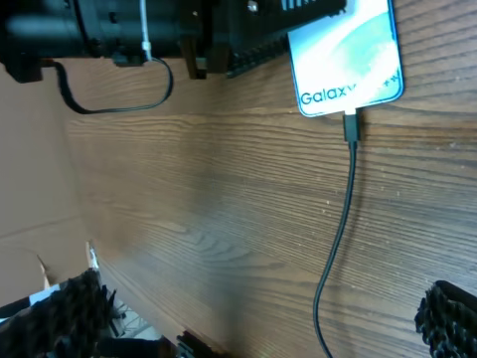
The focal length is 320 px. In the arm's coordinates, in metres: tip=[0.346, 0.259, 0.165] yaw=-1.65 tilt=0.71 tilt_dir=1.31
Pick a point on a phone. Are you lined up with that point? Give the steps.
Phone: pixel (345, 46)
Spot straight below the gripper: (437, 170)
Gap right in the picture ≈ -0.073 m
Gap up in the picture ≈ 0.083 m
Picture right, in the arm's axes = (cos(yaw), sin(yaw)) = (cos(-1.65), sin(-1.65)) = (-0.079, -0.997)
Picture up, in the arm's axes = (-sin(yaw), cos(yaw)) = (0.997, -0.079)
Move = gap right × picture right + gap up × picture up = -0.073 × (-0.079, -0.997) + 0.083 × (0.997, -0.079) = (0.089, 0.066) m
New position = tip + move = (0.346, 0.259) + (0.089, 0.066) = (0.435, 0.325) m
Distance to move = √(0.089² + 0.066²) = 0.111 m
Lined up (within 0.02 m)? 0.111 ≥ 0.02, so no
